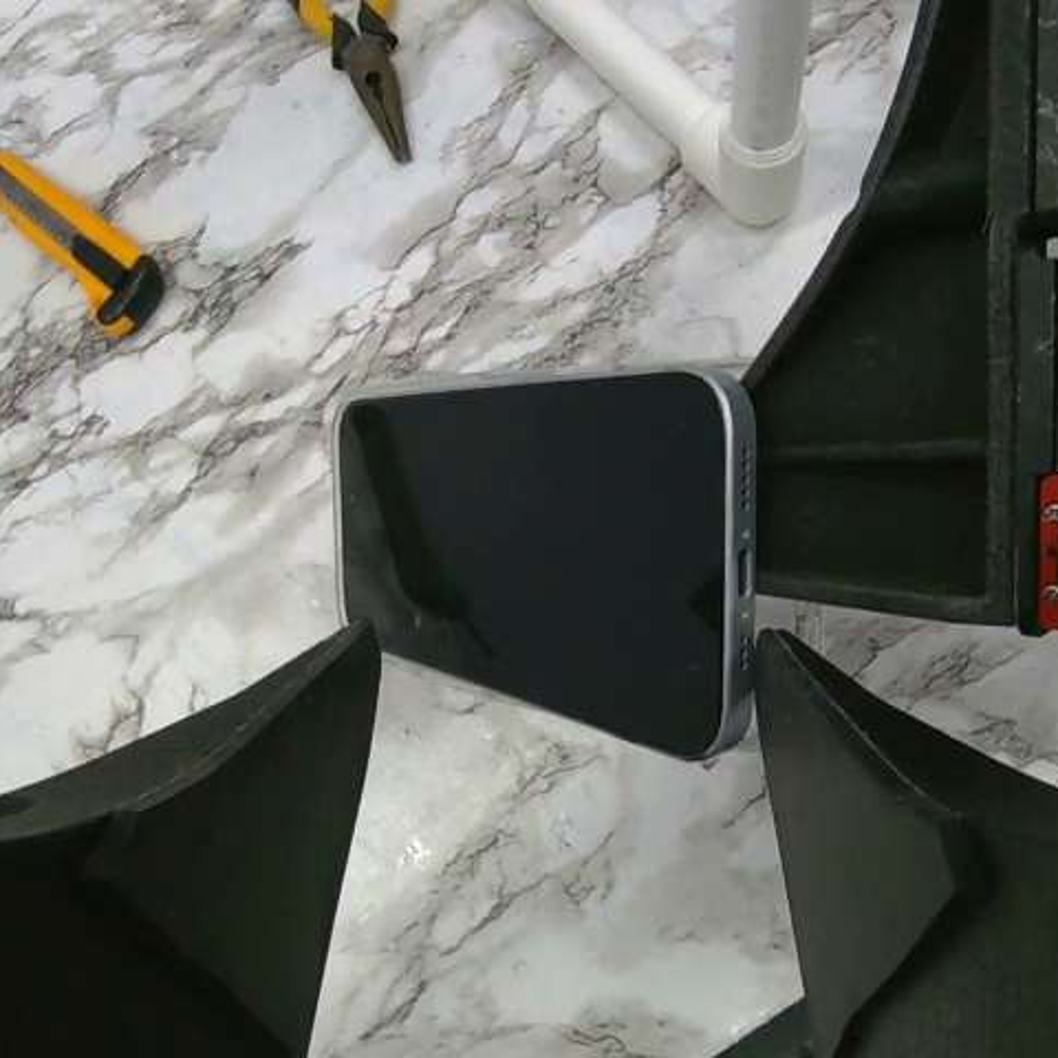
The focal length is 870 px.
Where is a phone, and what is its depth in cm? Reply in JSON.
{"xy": [545, 534], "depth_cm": 17.9}
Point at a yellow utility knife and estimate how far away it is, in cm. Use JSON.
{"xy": [124, 285], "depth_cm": 38.9}
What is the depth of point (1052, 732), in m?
0.304
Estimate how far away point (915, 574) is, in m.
0.131
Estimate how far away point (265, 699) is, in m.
0.108
